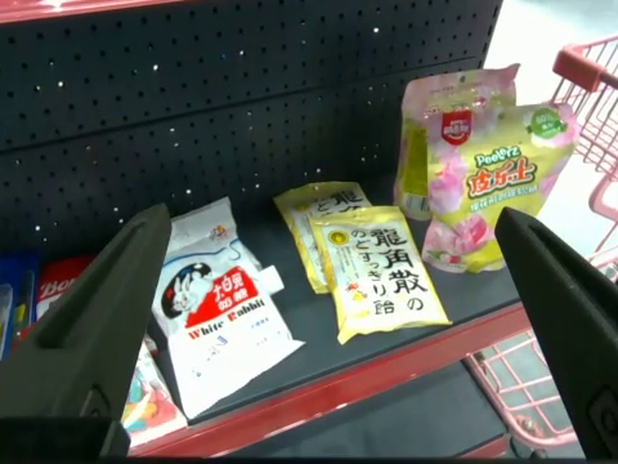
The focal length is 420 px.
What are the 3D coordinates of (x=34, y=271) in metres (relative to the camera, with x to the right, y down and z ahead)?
(-0.349, 0.050, 0.531)

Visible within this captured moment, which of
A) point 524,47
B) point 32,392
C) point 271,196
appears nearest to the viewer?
point 32,392

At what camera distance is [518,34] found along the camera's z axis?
267.1 cm

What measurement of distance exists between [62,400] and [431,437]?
33.75 inches

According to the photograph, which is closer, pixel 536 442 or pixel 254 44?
pixel 254 44

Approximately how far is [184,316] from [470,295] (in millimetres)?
343

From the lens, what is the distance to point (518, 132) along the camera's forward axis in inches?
18.52

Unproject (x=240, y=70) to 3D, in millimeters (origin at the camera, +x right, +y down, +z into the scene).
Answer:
(-83, -193, 508)

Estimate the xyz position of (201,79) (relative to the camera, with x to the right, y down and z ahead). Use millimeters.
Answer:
(-126, -178, 497)

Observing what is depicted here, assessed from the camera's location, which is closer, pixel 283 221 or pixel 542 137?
pixel 542 137

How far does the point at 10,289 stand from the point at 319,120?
0.442m

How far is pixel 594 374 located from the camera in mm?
86

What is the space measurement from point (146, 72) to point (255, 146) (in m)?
0.166

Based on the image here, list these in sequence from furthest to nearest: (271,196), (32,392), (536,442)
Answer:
(536,442), (271,196), (32,392)

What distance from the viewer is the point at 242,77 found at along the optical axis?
0.515 metres

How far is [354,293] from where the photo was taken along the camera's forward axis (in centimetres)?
49.5

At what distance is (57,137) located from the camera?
474 millimetres

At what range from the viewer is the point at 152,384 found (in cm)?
42.2

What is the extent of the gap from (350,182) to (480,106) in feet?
0.714

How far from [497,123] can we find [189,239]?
0.380 m

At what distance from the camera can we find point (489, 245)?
0.524 m

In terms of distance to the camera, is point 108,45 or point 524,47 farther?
point 524,47

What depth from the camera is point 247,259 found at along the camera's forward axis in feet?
1.653
